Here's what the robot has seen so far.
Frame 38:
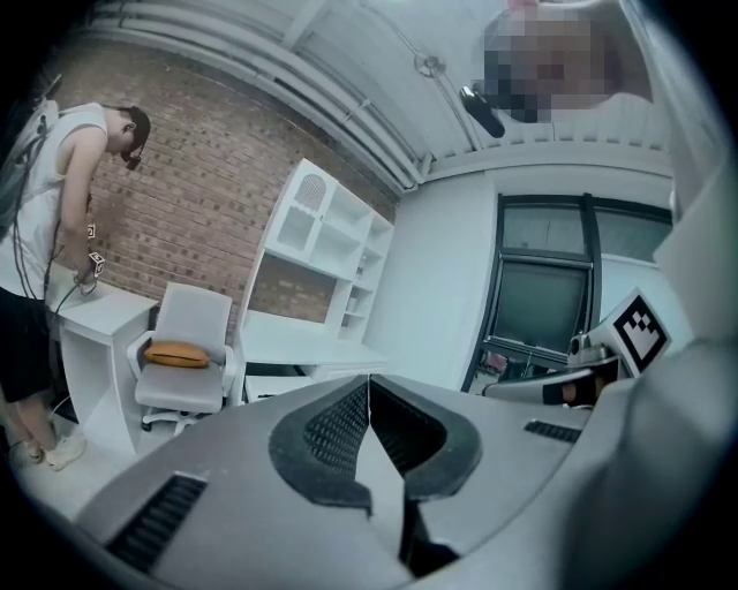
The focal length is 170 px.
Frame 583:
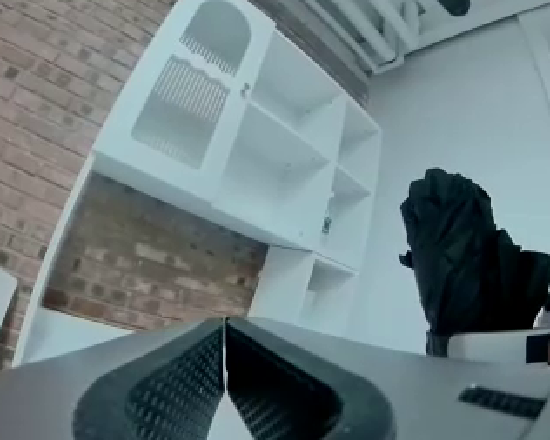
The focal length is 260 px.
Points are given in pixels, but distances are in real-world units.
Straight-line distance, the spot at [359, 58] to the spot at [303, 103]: 0.88 metres.
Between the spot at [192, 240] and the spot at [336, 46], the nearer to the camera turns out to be the spot at [192, 240].
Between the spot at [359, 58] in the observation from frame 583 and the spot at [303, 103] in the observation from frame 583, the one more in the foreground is the spot at [303, 103] in the observation from frame 583.
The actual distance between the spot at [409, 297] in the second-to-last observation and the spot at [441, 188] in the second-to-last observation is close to 1.30 metres.
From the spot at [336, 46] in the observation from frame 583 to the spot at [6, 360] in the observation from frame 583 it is 2.21 metres.
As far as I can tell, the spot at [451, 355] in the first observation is 1.25 metres from the camera.
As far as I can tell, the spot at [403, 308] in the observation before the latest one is 1.64 metres from the camera.
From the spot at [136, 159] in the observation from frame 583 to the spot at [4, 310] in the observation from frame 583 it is 0.55 metres.
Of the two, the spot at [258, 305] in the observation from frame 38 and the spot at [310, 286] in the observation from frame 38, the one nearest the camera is the spot at [258, 305] in the observation from frame 38.
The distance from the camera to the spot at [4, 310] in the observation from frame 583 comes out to 0.46 metres.
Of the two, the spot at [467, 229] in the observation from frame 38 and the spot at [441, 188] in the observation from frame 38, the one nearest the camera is the spot at [467, 229] in the observation from frame 38.
